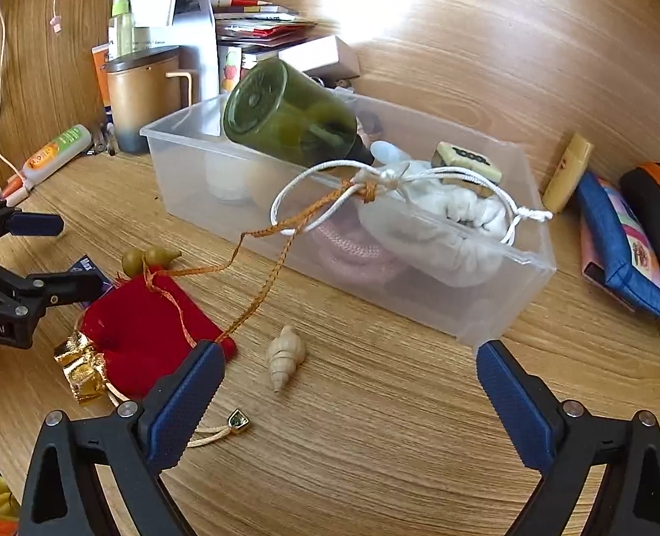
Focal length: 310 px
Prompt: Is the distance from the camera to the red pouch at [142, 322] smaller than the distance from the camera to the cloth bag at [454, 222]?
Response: no

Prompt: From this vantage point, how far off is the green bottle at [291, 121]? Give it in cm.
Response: Maybe 11.1 cm.

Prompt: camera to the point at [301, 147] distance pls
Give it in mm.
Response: About 125 mm.

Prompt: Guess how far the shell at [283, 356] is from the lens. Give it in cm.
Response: 13.9 cm, roughly.

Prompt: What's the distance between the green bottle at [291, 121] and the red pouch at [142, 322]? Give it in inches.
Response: I'd say 4.9 in.

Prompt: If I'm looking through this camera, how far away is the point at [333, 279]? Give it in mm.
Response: Roughly 183 mm from the viewpoint.

